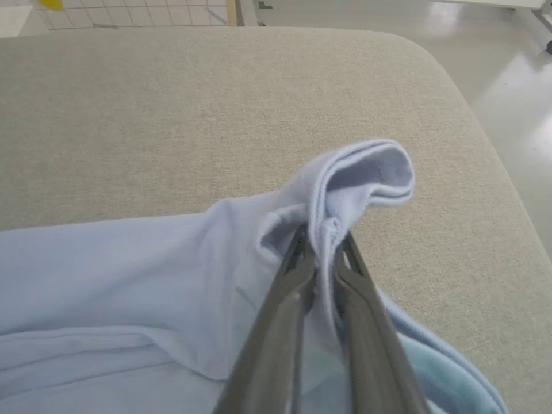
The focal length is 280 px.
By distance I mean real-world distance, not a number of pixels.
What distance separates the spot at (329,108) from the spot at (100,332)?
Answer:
25.2 cm
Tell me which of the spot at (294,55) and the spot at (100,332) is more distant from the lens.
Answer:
the spot at (294,55)
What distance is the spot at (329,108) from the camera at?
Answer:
28.0 cm
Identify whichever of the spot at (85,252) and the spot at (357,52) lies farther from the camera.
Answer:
the spot at (357,52)
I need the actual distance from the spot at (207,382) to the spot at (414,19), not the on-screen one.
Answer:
129.0 cm
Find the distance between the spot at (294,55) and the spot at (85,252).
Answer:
27.6 cm
